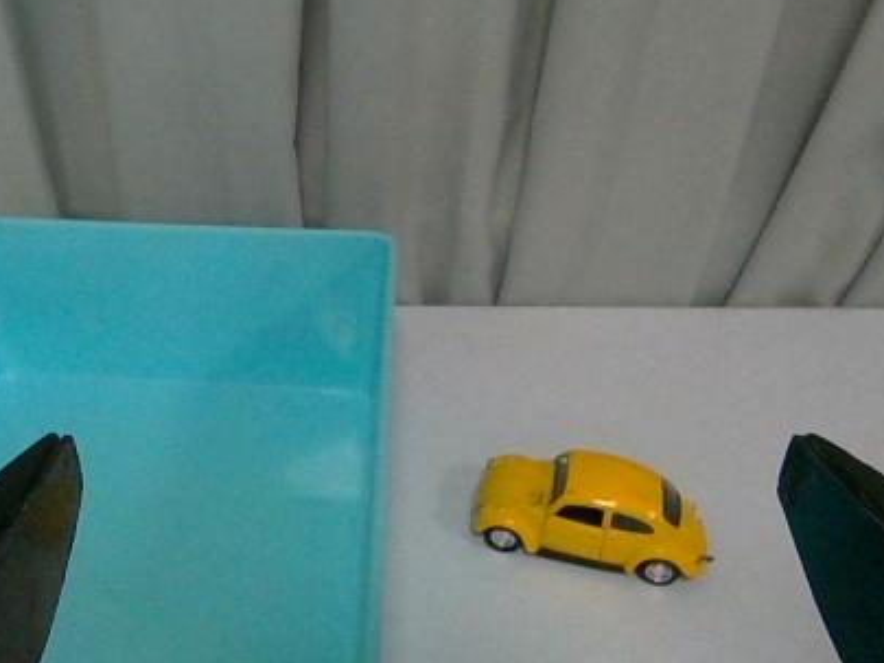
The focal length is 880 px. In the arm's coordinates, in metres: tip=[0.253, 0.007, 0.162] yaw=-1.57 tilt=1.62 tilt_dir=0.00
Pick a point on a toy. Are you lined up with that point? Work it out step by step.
Toy: at (591, 515)
Where the gripper would land if it went straight down: below the picture
Gap right in the picture ≈ 0.108 m
Gap up in the picture ≈ 0.208 m
Picture right, in the arm's axes = (cos(yaw), sin(yaw)) = (cos(-1.57), sin(-1.57)) = (0.001, -1.000)
Picture up, in the arm's axes = (-sin(yaw), cos(yaw)) = (1.000, 0.001)
Move = gap right · picture right + gap up · picture up = 0.108 · (0.001, -1.000) + 0.208 · (1.000, 0.001) = (0.208, -0.108) m
Target = tip + move = (0.253, 0.007) + (0.208, -0.108) = (0.461, -0.101) m
Length of the move = √(0.208² + (-0.108)²) = 0.234 m
Lined up (within 0.02 m)? 0.234 ≥ 0.02, so no
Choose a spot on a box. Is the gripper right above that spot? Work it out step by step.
Box: at (167, 445)
Where the gripper would land if it went straight down: below the picture
Gap right in the picture ≈ -0.093 m
Gap up in the picture ≈ 0.285 m
Picture right, in the arm's axes = (cos(yaw), sin(yaw)) = (cos(-1.57), sin(-1.57)) = (0.001, -1.000)
Picture up, in the arm's axes = (-sin(yaw), cos(yaw)) = (1.000, 0.001)
Move = gap right · picture right + gap up · picture up = -0.093 · (0.001, -1.000) + 0.285 · (1.000, 0.001) = (0.285, 0.093) m
Target = tip + move = (0.253, 0.007) + (0.285, 0.093) = (0.538, 0.100) m
Length of the move = √(0.285² + 0.093²) = 0.300 m
Lined up (within 0.02 m)? 0.300 ≥ 0.02, so no
